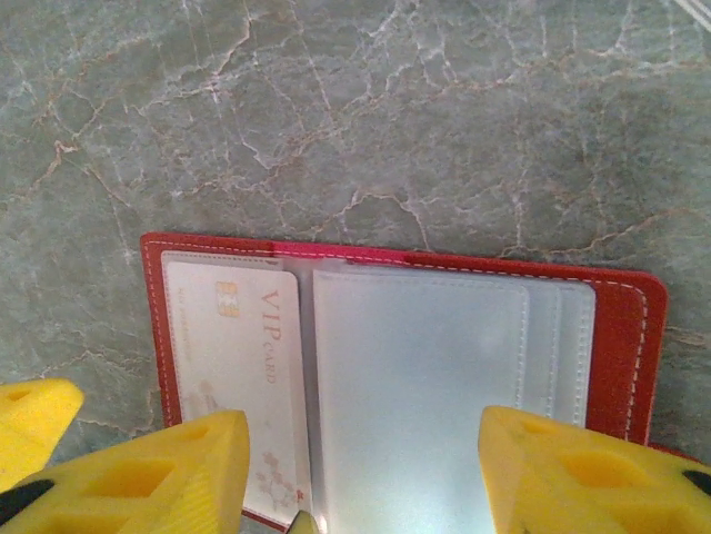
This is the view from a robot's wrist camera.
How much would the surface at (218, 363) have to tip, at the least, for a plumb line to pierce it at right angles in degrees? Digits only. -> 2
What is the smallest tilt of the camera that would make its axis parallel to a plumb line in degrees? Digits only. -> 30
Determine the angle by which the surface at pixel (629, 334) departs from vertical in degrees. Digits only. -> 89
